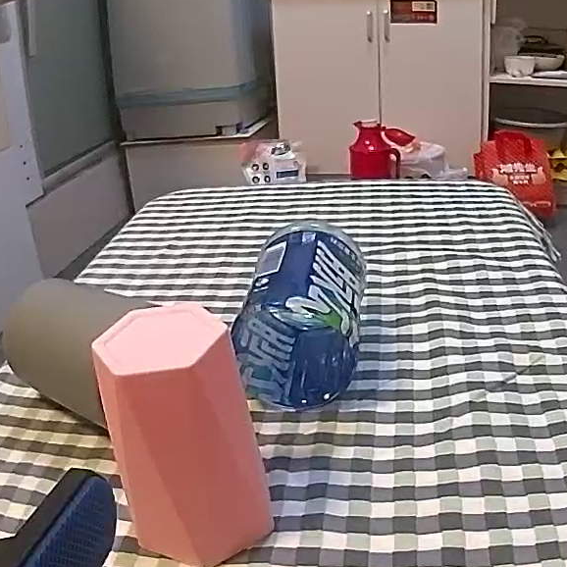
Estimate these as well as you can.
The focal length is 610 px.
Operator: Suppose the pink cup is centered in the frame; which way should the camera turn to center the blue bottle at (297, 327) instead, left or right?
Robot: right
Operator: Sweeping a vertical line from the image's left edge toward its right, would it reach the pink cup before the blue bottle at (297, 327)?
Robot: yes
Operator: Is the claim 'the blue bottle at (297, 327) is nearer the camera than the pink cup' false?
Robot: yes
